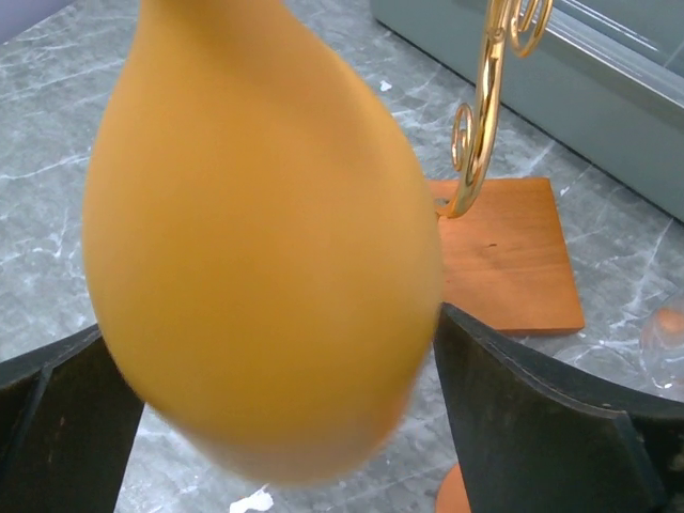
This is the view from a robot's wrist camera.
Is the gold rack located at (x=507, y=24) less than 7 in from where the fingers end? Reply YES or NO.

YES

